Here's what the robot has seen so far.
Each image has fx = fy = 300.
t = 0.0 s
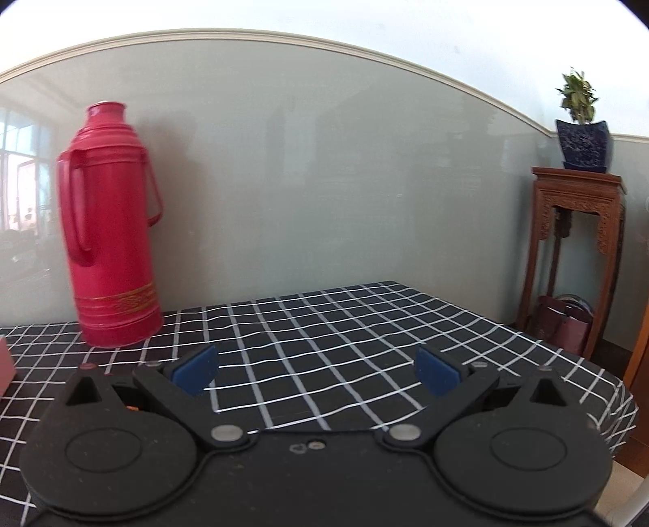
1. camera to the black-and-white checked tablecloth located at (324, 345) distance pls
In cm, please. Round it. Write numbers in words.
Forty centimetres.
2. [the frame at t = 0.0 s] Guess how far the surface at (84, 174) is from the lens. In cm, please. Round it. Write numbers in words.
Twenty-nine centimetres.
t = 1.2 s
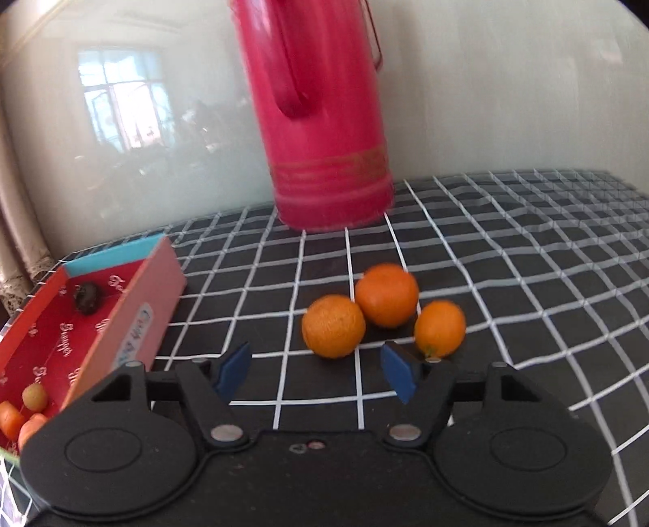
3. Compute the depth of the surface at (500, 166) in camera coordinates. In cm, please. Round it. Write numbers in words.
Forty centimetres.
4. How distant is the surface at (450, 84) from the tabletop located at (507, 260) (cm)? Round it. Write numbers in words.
Twenty-nine centimetres.
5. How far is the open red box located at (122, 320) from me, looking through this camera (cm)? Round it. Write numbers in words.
Seventeen centimetres.
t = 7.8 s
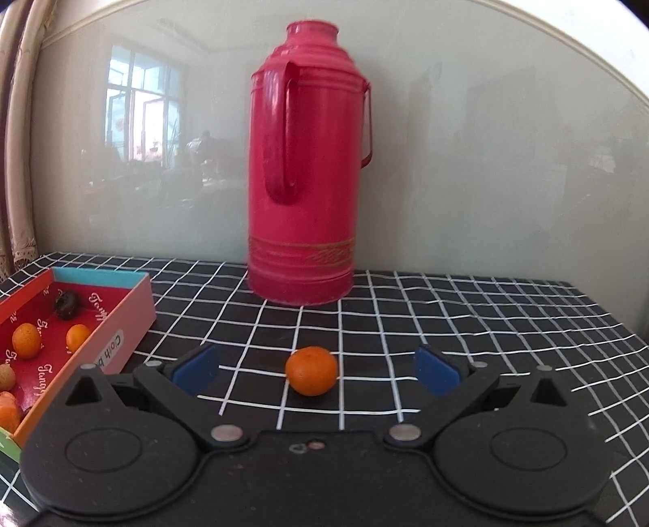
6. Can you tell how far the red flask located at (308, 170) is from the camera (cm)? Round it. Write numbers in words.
Thirty-one centimetres.
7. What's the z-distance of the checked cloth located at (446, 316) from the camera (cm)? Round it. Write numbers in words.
Thirty-six centimetres.
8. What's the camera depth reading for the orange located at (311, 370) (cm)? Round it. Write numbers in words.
Twenty-two centimetres.
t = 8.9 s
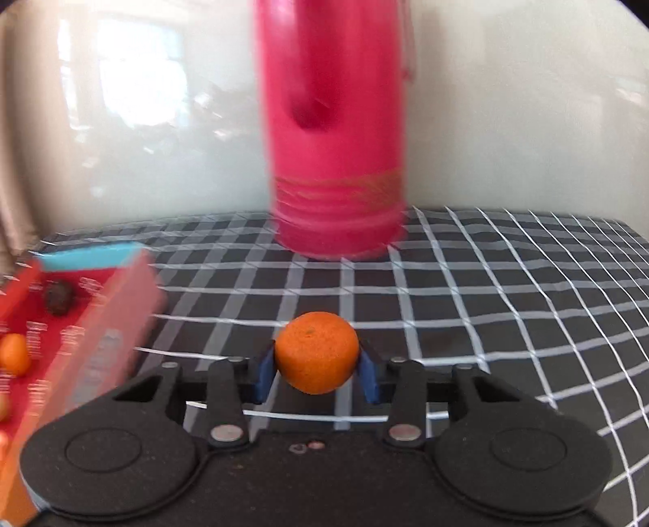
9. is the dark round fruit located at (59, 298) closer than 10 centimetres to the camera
No.
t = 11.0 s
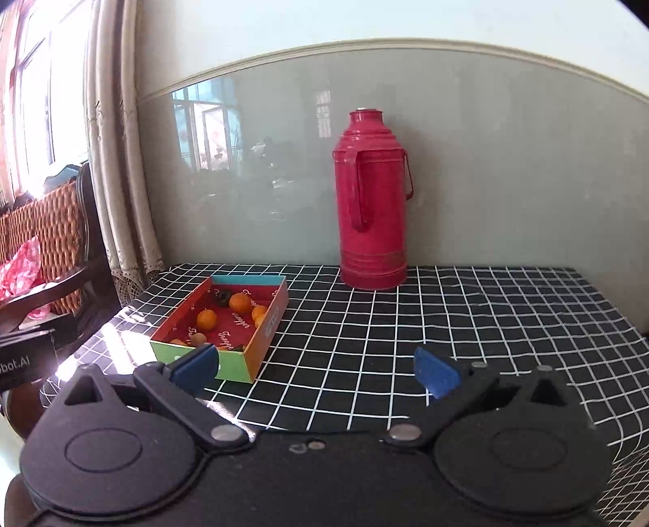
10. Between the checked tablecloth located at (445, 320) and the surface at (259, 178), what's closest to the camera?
The checked tablecloth located at (445, 320).
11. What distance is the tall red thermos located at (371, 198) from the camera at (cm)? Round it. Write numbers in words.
Fifty-four centimetres.
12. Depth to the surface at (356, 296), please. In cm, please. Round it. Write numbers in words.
Sixty centimetres.
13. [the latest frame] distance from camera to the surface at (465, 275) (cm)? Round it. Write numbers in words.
Sixty-three centimetres.
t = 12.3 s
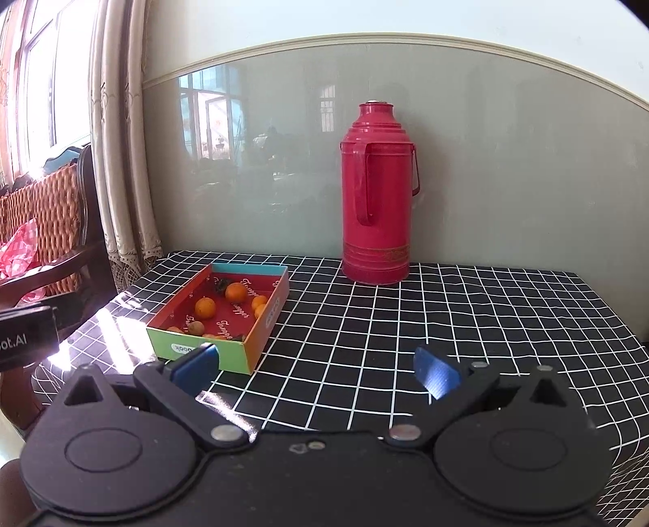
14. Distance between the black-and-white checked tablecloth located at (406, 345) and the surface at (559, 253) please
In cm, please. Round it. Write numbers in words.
Fifty-five centimetres.
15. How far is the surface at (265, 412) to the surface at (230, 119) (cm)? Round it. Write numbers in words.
Sixty-nine centimetres.
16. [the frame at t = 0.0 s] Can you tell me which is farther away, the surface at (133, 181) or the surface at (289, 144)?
The surface at (289, 144).
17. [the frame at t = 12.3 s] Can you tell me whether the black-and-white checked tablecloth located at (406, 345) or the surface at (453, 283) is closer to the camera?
The black-and-white checked tablecloth located at (406, 345).
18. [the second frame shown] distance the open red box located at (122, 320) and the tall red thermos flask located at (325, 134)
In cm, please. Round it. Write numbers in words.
Twenty-four centimetres.
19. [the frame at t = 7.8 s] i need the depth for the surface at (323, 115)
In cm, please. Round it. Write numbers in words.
Twenty-nine centimetres.
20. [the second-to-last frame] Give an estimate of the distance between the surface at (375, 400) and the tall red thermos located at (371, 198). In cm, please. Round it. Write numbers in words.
Thirty-five centimetres.
